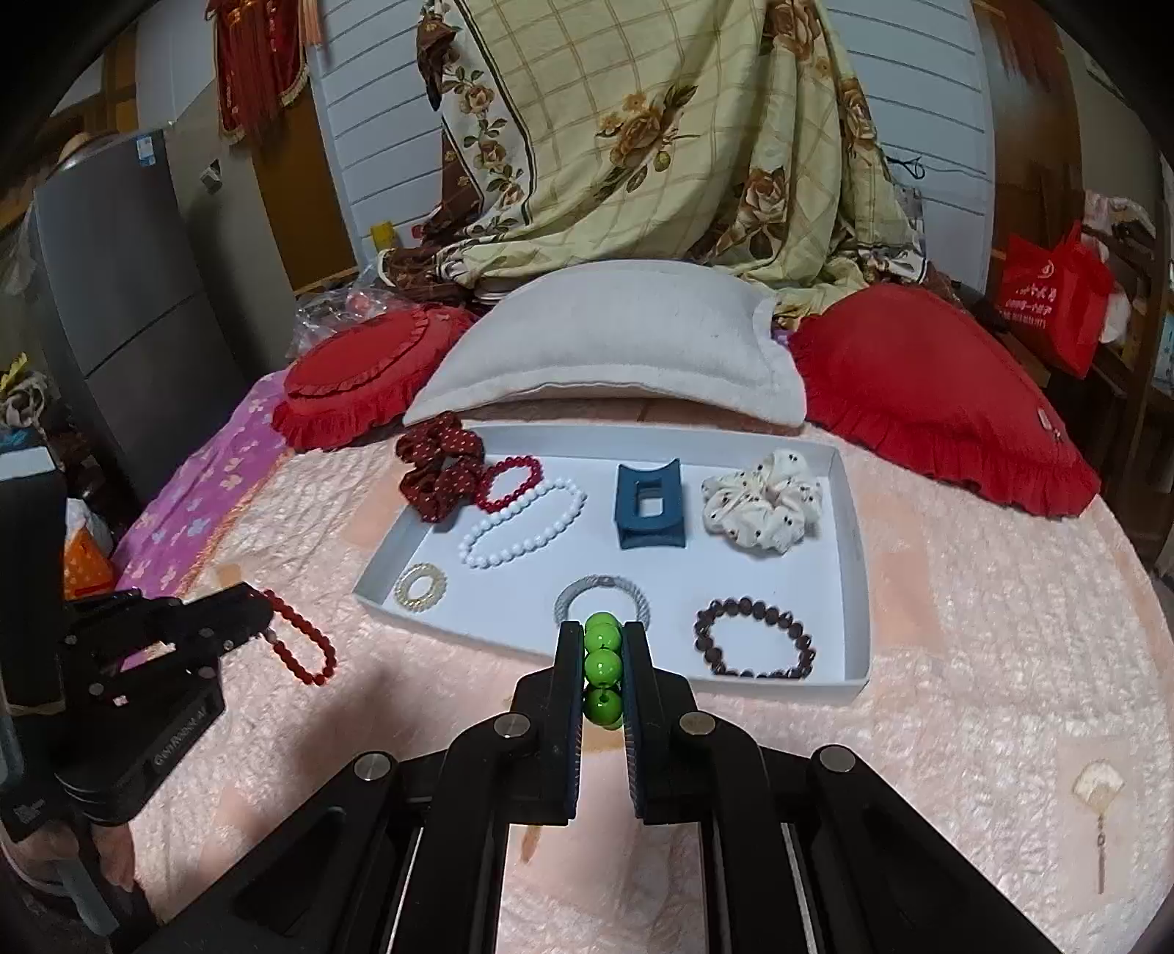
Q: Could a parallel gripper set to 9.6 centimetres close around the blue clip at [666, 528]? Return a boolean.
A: true
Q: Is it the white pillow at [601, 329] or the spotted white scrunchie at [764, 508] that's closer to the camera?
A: the spotted white scrunchie
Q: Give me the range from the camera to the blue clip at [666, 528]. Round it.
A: 32 centimetres
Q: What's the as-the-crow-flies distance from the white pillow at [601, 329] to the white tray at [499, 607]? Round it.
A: 27 centimetres
